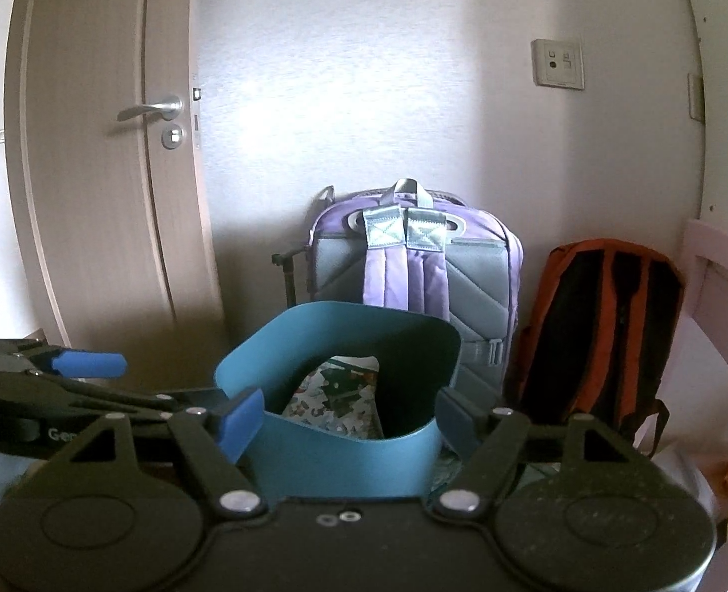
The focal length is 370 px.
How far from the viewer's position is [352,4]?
0.542 m

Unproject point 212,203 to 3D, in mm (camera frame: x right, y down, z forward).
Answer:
(-358, -222, 814)

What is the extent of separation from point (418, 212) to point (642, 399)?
500mm

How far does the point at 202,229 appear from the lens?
729mm

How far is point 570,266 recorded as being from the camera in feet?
1.722

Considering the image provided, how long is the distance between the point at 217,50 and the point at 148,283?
1.896ft

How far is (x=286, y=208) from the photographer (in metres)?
0.760

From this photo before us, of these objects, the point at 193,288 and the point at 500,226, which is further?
the point at 193,288

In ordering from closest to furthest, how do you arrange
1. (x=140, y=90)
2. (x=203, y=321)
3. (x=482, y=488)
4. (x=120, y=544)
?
(x=120, y=544) → (x=482, y=488) → (x=140, y=90) → (x=203, y=321)

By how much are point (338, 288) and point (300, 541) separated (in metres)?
0.489

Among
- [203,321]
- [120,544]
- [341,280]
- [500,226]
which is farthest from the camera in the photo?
[203,321]

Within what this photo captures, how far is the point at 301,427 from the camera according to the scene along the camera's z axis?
27.3cm

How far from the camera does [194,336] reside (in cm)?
84.3

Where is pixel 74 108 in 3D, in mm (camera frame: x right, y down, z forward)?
(-726, -486, 636)

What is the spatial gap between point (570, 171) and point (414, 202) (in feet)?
1.021

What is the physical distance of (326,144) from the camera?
26.63 inches

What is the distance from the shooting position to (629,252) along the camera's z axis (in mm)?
491

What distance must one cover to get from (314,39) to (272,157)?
265mm

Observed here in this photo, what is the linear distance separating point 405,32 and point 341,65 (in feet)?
0.451

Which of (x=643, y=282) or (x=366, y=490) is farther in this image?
(x=643, y=282)

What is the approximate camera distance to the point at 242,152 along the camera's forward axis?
2.429ft

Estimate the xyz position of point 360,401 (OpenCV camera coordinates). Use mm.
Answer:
(-4, 137, 471)

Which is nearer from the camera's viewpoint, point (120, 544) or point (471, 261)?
point (120, 544)
